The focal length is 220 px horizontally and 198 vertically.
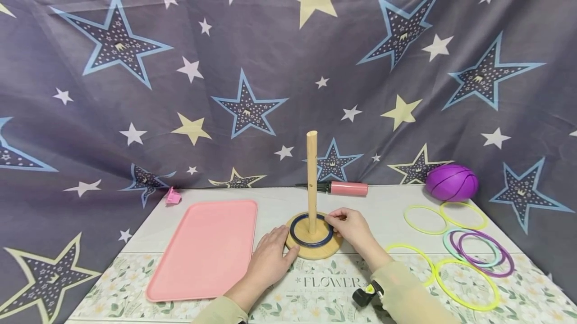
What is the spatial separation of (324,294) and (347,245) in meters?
0.136

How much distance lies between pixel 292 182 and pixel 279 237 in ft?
0.883

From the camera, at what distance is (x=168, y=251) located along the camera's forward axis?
556mm

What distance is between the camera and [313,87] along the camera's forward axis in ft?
1.707

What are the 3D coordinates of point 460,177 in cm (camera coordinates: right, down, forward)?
(46.0, 4.7, 60.1)

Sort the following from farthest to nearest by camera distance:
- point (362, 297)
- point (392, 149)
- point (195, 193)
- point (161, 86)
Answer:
point (195, 193)
point (392, 149)
point (161, 86)
point (362, 297)

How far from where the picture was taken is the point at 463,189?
1.965ft

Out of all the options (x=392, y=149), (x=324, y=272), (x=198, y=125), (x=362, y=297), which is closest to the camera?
(x=362, y=297)

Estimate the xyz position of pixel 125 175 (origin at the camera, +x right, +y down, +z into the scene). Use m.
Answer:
(-0.447, 0.039, 0.579)

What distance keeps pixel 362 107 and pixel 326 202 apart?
33.5cm

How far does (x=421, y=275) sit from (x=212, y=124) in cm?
65.4

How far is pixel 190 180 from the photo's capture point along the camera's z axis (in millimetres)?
751

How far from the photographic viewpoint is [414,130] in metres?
0.646

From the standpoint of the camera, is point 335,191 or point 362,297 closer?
point 362,297

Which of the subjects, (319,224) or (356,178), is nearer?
(319,224)

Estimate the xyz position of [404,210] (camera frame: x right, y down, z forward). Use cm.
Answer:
(32.5, 15.8, 64.1)

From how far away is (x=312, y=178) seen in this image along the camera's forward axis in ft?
1.496

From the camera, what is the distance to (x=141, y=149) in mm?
592

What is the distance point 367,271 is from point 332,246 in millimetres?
96

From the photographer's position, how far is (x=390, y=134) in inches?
26.06

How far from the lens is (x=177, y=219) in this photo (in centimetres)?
66.0

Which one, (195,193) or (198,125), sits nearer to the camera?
(198,125)

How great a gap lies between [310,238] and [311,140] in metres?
0.313
